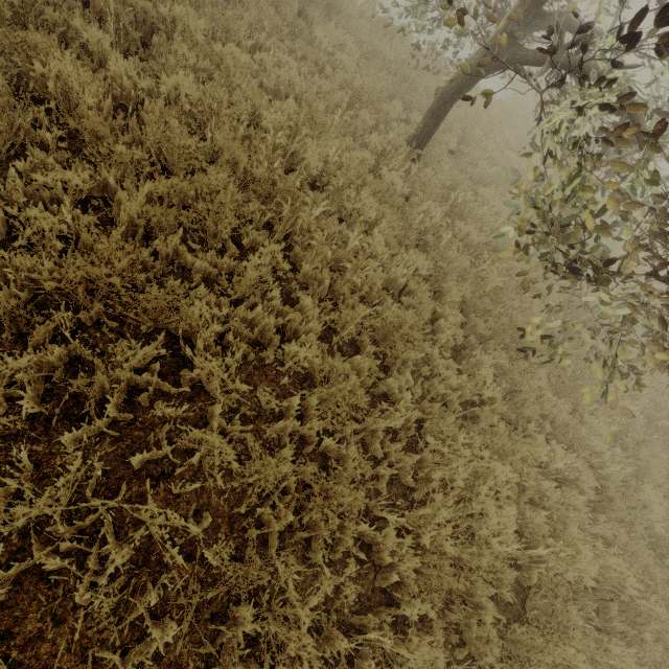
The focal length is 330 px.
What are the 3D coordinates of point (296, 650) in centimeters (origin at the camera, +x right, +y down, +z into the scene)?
(-25, 207, 219)

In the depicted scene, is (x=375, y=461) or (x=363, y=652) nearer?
(x=363, y=652)

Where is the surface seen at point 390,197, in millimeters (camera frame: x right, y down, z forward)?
(1017, -2501, 6086)

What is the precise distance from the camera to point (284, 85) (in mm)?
6004

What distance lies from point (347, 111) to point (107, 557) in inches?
269

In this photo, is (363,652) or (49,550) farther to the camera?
(363,652)

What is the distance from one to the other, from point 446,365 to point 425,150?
6000 millimetres

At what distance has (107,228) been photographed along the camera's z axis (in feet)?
11.6

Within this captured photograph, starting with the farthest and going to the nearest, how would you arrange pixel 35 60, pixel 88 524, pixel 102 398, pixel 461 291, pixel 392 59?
pixel 392 59 → pixel 461 291 → pixel 35 60 → pixel 102 398 → pixel 88 524

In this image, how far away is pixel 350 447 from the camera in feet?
10.8

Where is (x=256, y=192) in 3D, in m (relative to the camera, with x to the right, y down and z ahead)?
(-1.08, -1.96, 4.63)

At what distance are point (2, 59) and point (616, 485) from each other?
9806 millimetres

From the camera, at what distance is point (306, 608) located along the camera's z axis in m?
2.22

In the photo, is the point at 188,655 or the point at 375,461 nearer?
the point at 188,655

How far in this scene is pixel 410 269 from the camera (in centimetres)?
533

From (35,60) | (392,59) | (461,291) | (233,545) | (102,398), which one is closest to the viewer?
(233,545)

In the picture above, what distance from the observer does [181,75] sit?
171 inches

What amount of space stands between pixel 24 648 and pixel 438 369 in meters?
4.59

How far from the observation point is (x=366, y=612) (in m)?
3.02

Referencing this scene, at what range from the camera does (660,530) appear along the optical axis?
4758 mm

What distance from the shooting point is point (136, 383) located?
2873 mm

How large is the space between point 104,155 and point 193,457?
3401mm

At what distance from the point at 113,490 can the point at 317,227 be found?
12.1 feet
